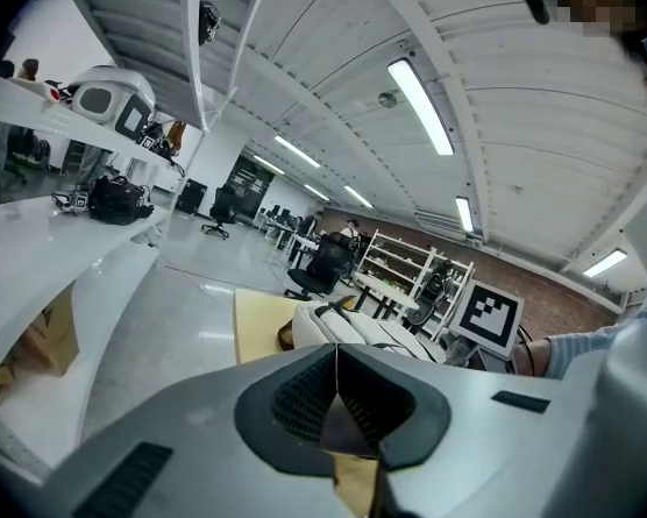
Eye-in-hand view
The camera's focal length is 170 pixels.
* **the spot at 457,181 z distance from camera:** 2.4 m
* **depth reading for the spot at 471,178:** 2.0 m
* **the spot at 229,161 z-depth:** 4.6 m
